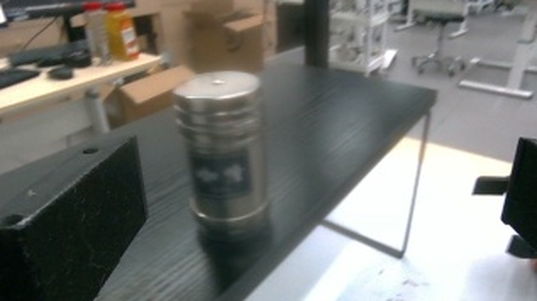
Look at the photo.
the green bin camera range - green bin not visible
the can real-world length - 3 inches
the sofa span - not in view
